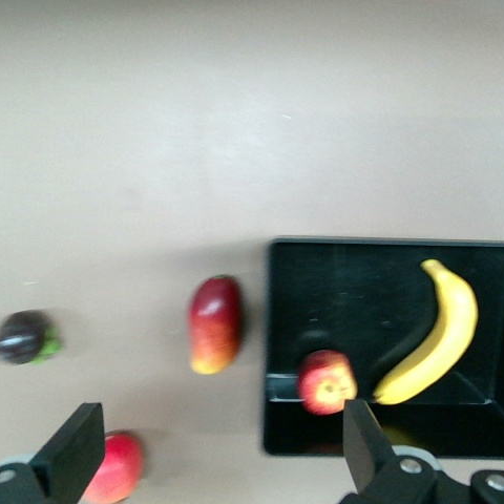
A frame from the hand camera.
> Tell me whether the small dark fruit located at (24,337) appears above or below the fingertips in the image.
above
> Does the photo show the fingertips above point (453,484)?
yes
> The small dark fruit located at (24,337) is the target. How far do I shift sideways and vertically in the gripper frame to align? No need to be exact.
left by 25 centimeters, then down by 6 centimeters
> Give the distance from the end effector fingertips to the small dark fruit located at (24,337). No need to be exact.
40 centimeters
